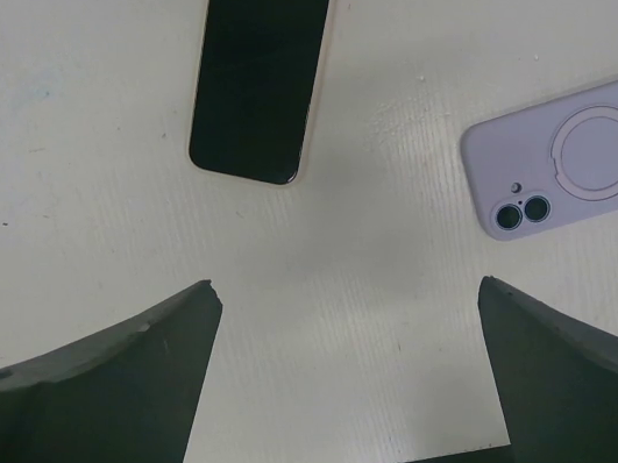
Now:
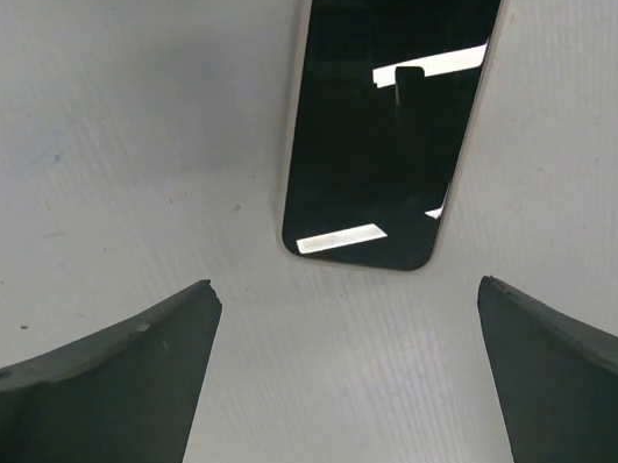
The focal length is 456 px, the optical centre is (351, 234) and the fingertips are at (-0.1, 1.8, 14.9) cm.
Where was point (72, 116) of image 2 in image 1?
[63, 65]
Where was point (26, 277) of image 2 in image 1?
[13, 183]
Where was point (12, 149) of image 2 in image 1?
[19, 86]
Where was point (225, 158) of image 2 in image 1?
[156, 98]
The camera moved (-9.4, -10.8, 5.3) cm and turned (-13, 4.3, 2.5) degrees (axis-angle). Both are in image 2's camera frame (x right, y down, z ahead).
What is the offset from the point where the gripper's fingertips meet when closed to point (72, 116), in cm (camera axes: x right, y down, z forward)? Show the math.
Match in image 1: (63, 65)
Lens distortion: small
Corrected for the turn = (63, 65) rotated by (13, -4.3, -2.5) degrees = (-39, -64)
Disparity in y = -64 - 116 = -180 px
Pixels from centre = -64 - 234 = -298 px
Depth = (focal length * move down - pixels from centre * move ahead) / disparity = (456 * (-10.8) - (-298) * 5.3) / (-180) = (-4924.8 - (-1579.4)) / (-180) = -3345.4 / (-180) = 18.6 cm
Right of the camera = (x - centre x) * depth / focal length = (72 - 351) * 18.6 / 456 = -11.4 cm
Down from the camera = (y - centre y) * depth / focal length = (116 - 234) * 18.6 / 456 = -4.8 cm
From the fingertips = (right, down, depth) - fingertips = (-11.4, -4.8, 18.6) - (-0.1, 1.8, 14.9) = (-11.3, -6.6, 3.7) cm
Is that point where the fingertips would close? no
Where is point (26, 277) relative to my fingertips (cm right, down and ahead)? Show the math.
Match in image 1: (13, 183)
Lens distortion: small
Corrected for the turn = (13, 183) rotated by (13, -4.3, -2.5) degrees = (-68, 84)
Disparity in y = 84 - 277 = -193 px
Pixels from centre = 84 - 234 = -150 px
Depth = (focal length * move down - pixels from centre * move ahead) / disparity = (456 * (-10.8) - (-150) * 5.3) / (-193) = (-4924.8 - (-795)) / (-193) = -4129.8 / (-193) = 21.4 cm
Right of the camera ≈ -15.5 cm
Down from the camera ≈ 2.0 cm
From the fingertips = (right, down, depth) - fingertips = (-15.5, 2.0, 21.4) - (-0.1, 1.8, 14.9) = (-15.4, 0.2, 6.5) cm
Is that point where the fingertips would close? no
